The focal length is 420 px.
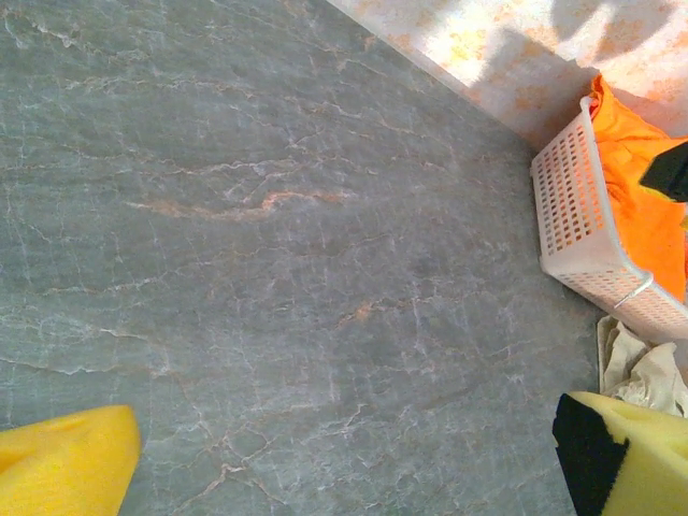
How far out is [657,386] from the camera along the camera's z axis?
50.8 centimetres

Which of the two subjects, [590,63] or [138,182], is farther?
[590,63]

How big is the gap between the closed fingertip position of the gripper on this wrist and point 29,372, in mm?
185

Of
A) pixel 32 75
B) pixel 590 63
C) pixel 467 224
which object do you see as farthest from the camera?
pixel 590 63

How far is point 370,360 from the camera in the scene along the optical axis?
327 mm

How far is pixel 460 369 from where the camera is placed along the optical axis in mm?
386

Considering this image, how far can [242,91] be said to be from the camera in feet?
1.120

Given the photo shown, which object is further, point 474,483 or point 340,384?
point 474,483

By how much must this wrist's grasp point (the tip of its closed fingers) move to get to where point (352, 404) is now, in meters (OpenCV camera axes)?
(0.008, 0.070, 0.210)

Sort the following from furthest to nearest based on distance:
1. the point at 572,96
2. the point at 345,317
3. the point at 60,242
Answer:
the point at 572,96, the point at 345,317, the point at 60,242

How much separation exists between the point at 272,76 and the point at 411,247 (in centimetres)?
19.8

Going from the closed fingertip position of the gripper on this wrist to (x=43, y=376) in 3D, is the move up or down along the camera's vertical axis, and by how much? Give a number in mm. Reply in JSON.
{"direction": "down", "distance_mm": 23}

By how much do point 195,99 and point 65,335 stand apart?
0.617 ft

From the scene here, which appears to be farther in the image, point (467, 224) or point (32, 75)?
point (467, 224)

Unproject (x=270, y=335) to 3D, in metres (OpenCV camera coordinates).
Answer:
(-0.046, 0.052, 0.283)

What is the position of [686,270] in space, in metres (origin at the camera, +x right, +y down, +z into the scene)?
(0.537, 0.017, 0.646)

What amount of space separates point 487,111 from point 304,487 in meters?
0.574

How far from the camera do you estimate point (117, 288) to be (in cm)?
23.7

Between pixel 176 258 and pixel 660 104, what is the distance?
0.728 m

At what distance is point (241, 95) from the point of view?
1.113 feet

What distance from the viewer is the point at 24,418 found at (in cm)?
19.4

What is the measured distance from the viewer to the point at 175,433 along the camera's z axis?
0.230 metres

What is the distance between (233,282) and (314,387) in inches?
3.57

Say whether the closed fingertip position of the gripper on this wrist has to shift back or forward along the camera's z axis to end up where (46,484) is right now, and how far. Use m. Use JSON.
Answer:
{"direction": "back", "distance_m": 0.026}

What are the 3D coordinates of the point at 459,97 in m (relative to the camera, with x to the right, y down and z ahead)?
(0.163, -0.219, 0.569)

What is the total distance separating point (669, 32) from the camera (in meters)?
0.528

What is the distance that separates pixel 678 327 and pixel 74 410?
0.674 m
